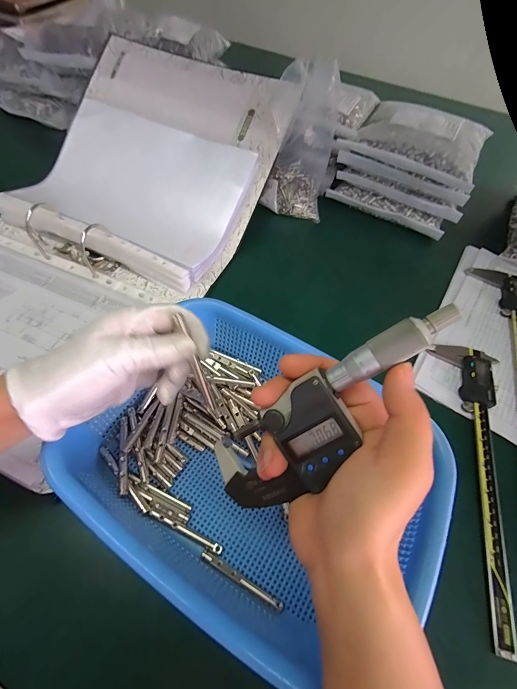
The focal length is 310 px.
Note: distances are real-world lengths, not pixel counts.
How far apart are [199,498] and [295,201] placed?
44.1 cm

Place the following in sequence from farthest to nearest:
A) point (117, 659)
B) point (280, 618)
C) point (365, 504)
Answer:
point (117, 659)
point (280, 618)
point (365, 504)

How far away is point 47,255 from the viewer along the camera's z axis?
0.424m

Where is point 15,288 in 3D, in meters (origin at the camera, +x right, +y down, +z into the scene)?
(-0.306, -0.071, 0.395)

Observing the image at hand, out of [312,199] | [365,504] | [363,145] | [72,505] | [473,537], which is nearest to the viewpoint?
[365,504]

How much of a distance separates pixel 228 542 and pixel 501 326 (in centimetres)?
41.3

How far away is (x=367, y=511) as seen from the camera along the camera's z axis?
138 mm

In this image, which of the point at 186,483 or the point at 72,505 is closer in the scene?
the point at 72,505

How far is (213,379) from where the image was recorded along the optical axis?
1.050 ft

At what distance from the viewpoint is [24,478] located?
0.275m

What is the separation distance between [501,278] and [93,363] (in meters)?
0.532

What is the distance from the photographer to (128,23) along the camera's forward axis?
54.8cm

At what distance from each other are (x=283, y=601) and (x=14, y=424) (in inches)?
9.30

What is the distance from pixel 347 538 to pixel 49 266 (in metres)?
0.461

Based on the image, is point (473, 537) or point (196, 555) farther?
point (473, 537)

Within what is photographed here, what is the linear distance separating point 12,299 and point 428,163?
0.571 m

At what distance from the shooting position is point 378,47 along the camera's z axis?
139.6 cm

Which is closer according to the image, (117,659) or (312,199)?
(117,659)

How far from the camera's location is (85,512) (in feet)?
0.713

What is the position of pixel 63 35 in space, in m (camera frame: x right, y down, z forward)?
(-0.331, -0.525, 0.535)

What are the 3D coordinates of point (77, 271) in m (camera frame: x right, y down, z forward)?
(-0.241, -0.097, 0.418)

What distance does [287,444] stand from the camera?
0.573 ft

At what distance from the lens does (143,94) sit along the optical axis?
0.514 m
